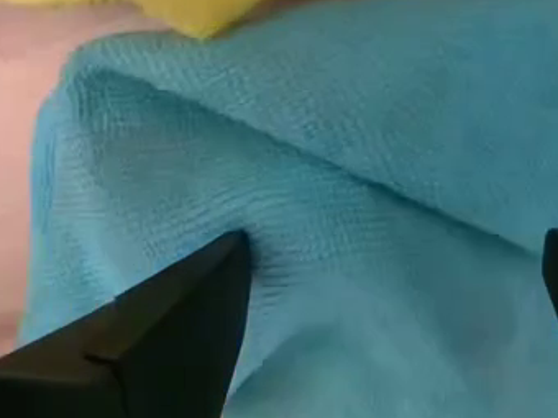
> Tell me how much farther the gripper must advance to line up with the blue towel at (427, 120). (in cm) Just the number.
1.2
